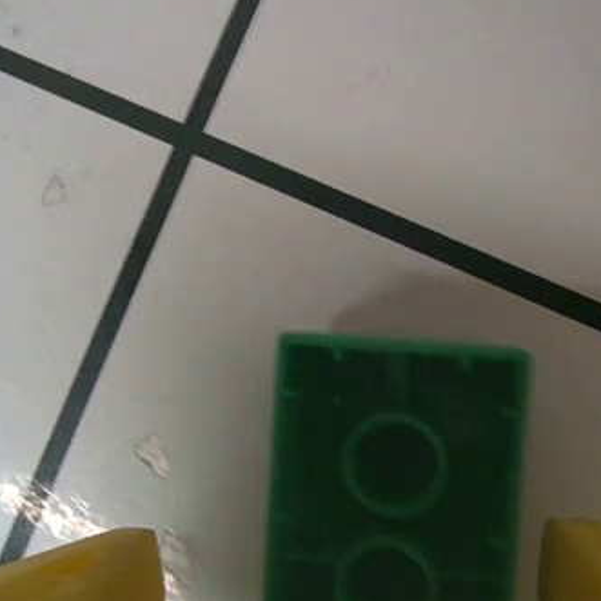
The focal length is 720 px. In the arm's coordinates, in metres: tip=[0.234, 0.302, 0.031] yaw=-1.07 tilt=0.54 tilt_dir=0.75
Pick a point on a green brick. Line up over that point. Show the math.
Green brick: pixel (391, 525)
Spot straight below the gripper: (347, 562)
Offset right in the image ≈ 0.006 m
Offset up in the image ≈ 0.006 m
Image right, in the arm's axes = (cos(yaw), sin(yaw)) = (cos(-1.07), sin(-1.07)) = (0.480, -0.877)
Image up, in the arm's axes = (-sin(yaw), cos(yaw)) = (0.877, 0.480)
Move = offset right × image right + offset up × image up = 0.006 × (0.480, -0.877) + 0.006 × (0.877, 0.480) = (0.008, -0.002) m
New position = tip + move = (0.234, 0.302) + (0.008, -0.002) = (0.242, 0.300) m
Distance to move = √(0.008² + (-0.002)²) = 0.008 m
Lined up before moving (within 0.02 m)? 0.008 < 0.02, so yes
